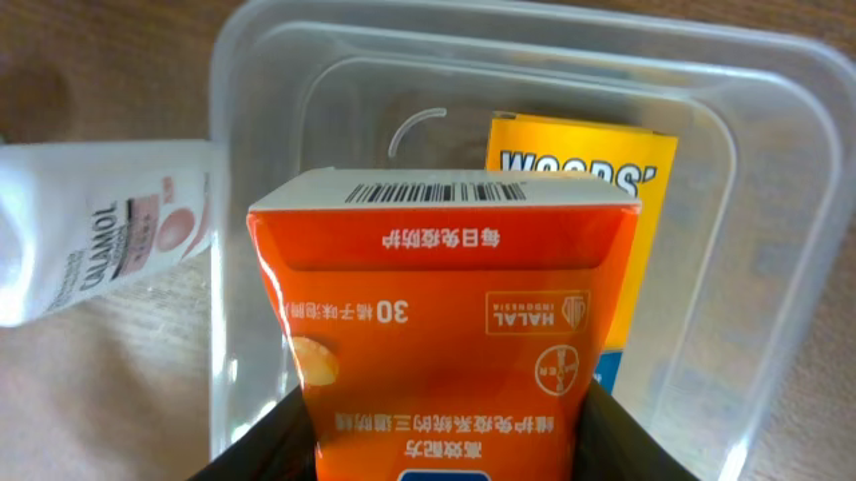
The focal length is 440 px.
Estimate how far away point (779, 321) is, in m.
0.180
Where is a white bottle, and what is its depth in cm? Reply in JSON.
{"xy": [104, 201], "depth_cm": 14.6}
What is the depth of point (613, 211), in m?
0.070
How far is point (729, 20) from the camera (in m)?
0.157
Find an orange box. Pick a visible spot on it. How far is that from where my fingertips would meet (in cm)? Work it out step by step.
Where the fingertips would meet: pixel (423, 398), depth: about 9.5 cm
Orange box: pixel (444, 271), depth: about 7.3 cm
Ahead = object depth - fingertip depth = 7.3 - 9.5 = -2.2 cm
Right of the fingertips: about 0.4 cm
Down from the fingertips: about -2.9 cm
Distance = sqrt(ahead^2 + right^2 + down^2) = sqrt((-2.2)^2 + 0.4^2 + (-2.9)^2) = 3.7 cm
